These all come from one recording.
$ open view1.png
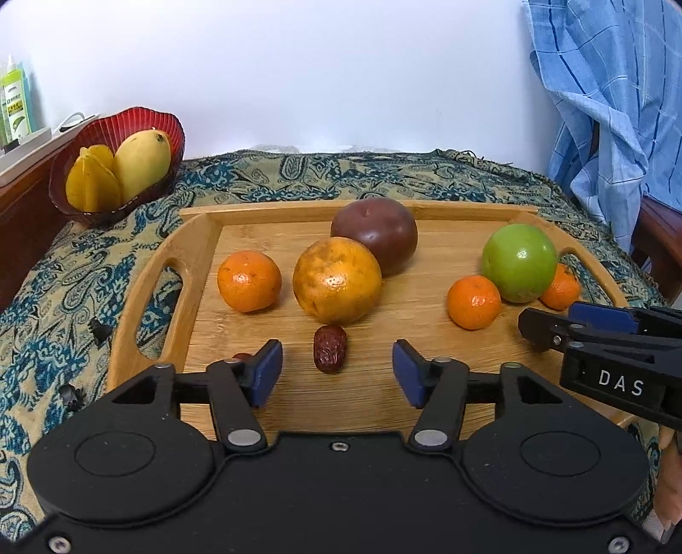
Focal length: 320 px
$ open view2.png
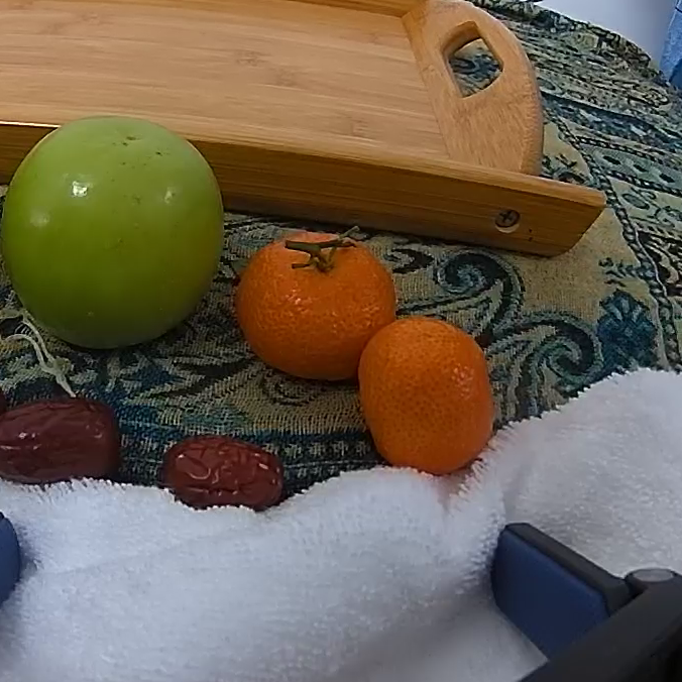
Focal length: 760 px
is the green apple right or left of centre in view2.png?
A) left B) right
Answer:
A
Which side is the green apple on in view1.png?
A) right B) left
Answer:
A
